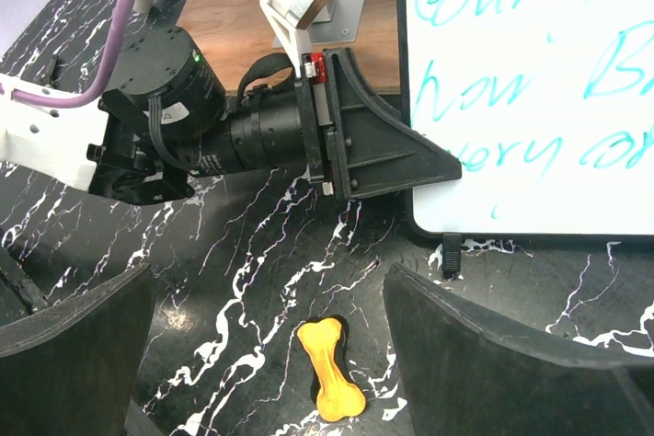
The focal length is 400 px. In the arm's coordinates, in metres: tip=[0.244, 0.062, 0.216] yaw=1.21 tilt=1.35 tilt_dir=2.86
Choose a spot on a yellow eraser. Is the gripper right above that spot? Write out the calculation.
Yellow eraser: pixel (339, 396)
Spot straight below the gripper: (351, 346)
Error right in the picture ≈ -0.008 m
Error up in the picture ≈ -0.038 m
Picture right, in the arm's axes = (cos(yaw), sin(yaw)) = (cos(1.21), sin(1.21)) = (0.353, 0.936)
Picture up, in the arm's axes = (-sin(yaw), cos(yaw)) = (-0.936, 0.353)
Move = error right · picture right + error up · picture up = -0.008 · (0.353, 0.936) + (-0.038) · (-0.936, 0.353) = (0.033, -0.021) m
Target = tip + move = (0.244, 0.062) + (0.033, -0.021) = (0.277, 0.041) m
Length of the move = √(0.033² + (-0.021)²) = 0.039 m
Lined up (within 0.02 m)? 0.039 ≥ 0.02, so no
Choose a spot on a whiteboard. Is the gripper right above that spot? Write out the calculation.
Whiteboard: pixel (537, 65)
Spot straight below the gripper: (351, 346)
Error right in the picture ≈ 0.148 m
Error up in the picture ≈ 0.137 m
Picture right, in the arm's axes = (cos(yaw), sin(yaw)) = (cos(1.21), sin(1.21)) = (0.353, 0.936)
Picture up, in the arm's axes = (-sin(yaw), cos(yaw)) = (-0.936, 0.353)
Move = error right · picture right + error up · picture up = 0.148 · (0.353, 0.936) + 0.137 · (-0.936, 0.353) = (-0.076, 0.187) m
Target = tip + move = (0.244, 0.062) + (-0.076, 0.187) = (0.168, 0.249) m
Length of the move = √((-0.076)² + 0.187²) = 0.202 m
Lined up (within 0.02 m)? 0.202 ≥ 0.02, so no
